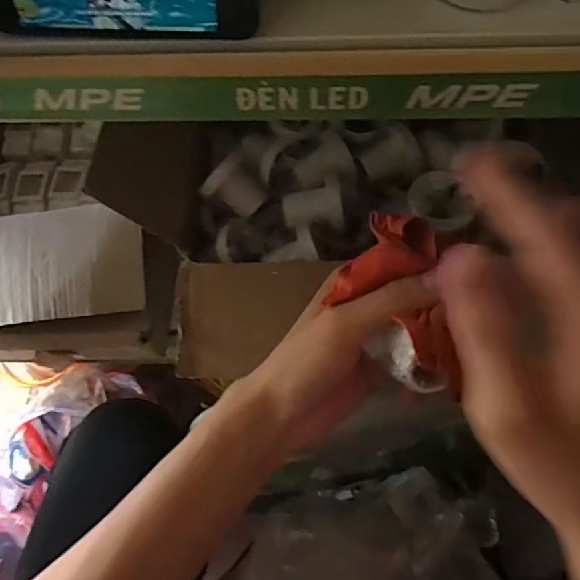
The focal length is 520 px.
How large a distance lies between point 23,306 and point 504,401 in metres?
0.527

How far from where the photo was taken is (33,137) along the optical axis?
721mm

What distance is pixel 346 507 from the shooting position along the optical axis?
59.8 cm

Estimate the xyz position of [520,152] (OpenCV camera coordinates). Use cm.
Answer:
(20.8, -12.5, 46.6)

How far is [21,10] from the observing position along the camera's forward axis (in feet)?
0.972

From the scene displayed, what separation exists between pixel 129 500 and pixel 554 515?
0.713 feet

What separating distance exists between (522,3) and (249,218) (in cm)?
28.1

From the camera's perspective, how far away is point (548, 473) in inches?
8.13

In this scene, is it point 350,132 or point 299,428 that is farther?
point 350,132

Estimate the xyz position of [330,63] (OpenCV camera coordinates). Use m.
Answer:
(0.024, -0.135, 0.299)

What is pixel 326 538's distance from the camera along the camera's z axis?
20.42 inches

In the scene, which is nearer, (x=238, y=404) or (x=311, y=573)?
(x=238, y=404)

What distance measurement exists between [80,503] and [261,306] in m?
0.195

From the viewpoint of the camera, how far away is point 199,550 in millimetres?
307

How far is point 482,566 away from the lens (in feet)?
1.671

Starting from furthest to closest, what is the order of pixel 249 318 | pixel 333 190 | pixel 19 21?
1. pixel 333 190
2. pixel 249 318
3. pixel 19 21

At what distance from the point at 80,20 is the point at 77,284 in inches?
13.25

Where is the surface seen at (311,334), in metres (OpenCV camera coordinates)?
(0.011, 0.023, 0.285)

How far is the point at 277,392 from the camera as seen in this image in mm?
297

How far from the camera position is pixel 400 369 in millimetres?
267

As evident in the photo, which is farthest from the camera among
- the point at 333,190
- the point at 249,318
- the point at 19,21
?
the point at 333,190

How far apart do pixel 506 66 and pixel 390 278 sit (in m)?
0.150

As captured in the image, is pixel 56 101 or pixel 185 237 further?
pixel 185 237
